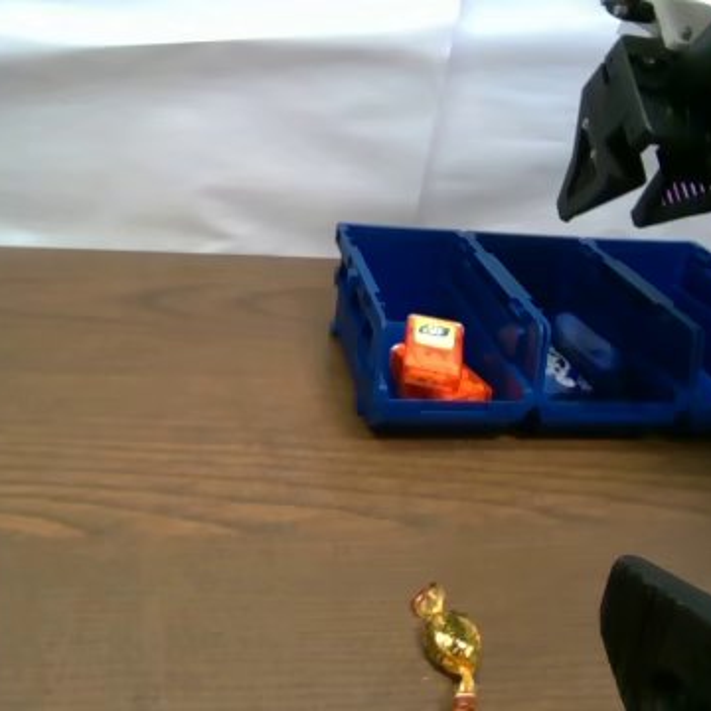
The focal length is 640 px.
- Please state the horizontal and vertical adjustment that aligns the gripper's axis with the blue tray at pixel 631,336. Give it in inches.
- right by 8.5 inches / down by 4.2 inches
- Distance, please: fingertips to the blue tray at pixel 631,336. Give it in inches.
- 16.4 inches
